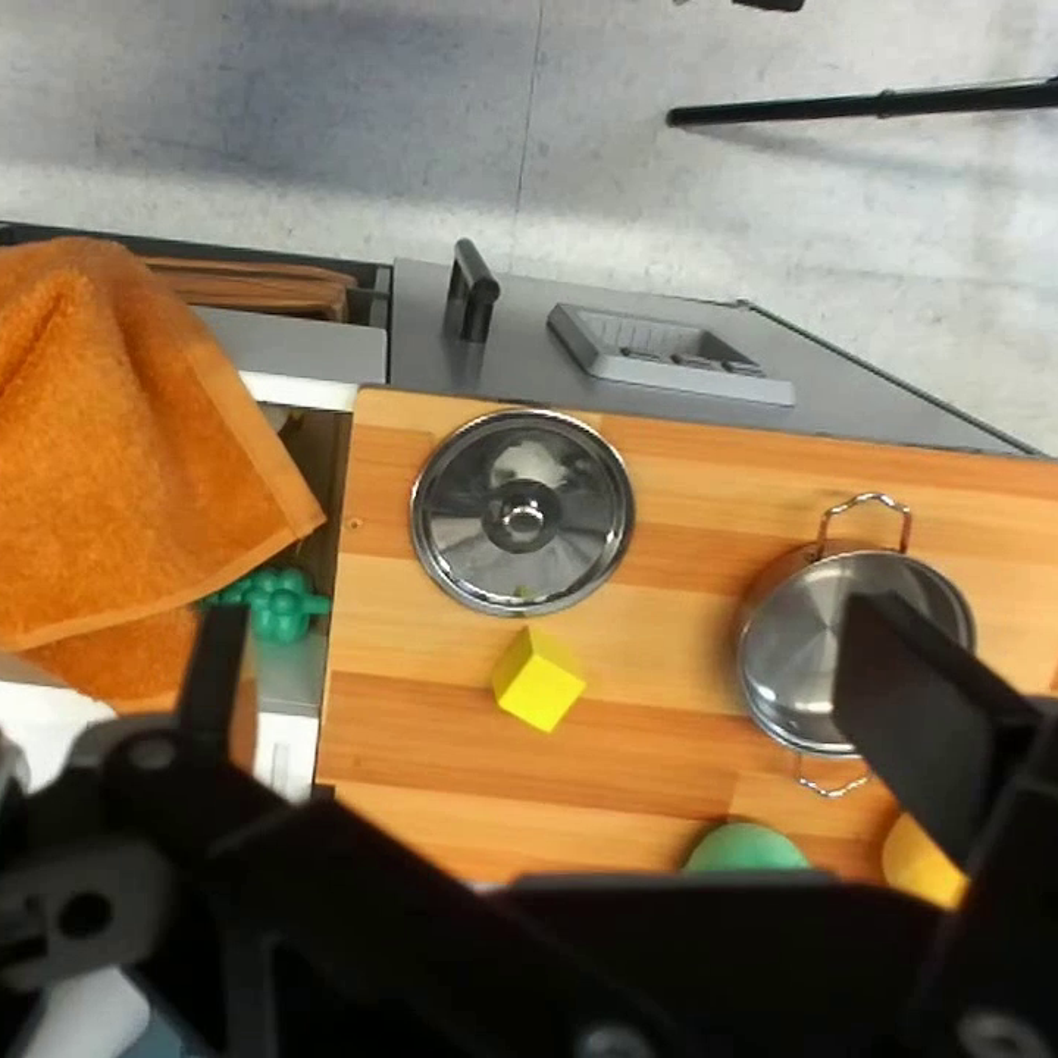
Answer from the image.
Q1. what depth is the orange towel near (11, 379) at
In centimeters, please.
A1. approx. 46.0 centimeters

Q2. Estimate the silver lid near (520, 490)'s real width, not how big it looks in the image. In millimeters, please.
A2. approx. 98 millimeters

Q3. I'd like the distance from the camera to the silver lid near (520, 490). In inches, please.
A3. approx. 18.8 inches

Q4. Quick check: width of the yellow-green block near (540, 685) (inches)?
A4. approx. 1.5 inches

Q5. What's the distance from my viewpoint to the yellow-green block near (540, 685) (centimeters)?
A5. approx. 49.0 centimeters

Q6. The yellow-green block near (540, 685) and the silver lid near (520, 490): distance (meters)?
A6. approx. 0.090 meters

